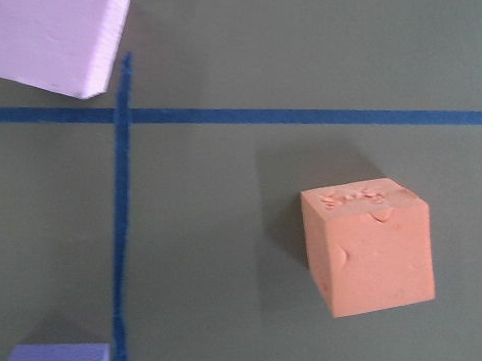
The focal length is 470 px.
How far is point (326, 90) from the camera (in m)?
0.31
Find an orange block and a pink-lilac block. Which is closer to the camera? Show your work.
Orange block: pixel (368, 246), depth ~ 26.4 cm
Pink-lilac block: pixel (44, 24), depth ~ 23.3 cm
Comparison: 23.3 < 26.4
Answer: pink-lilac block
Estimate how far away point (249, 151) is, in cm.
31.3
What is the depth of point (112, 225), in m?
0.31
